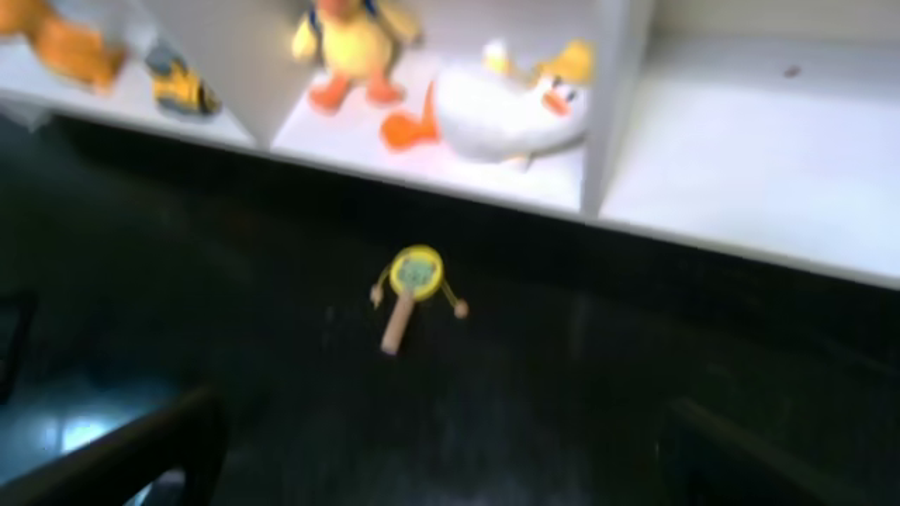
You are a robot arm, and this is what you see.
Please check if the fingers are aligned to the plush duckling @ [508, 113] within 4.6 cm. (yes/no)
Yes
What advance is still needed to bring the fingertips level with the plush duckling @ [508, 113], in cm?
26.1
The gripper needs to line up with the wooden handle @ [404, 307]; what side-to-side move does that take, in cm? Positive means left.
5.8
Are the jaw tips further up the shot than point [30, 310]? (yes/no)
No
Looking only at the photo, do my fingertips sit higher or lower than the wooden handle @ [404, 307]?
Lower
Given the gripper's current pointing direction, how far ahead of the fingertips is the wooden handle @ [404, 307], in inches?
9.8
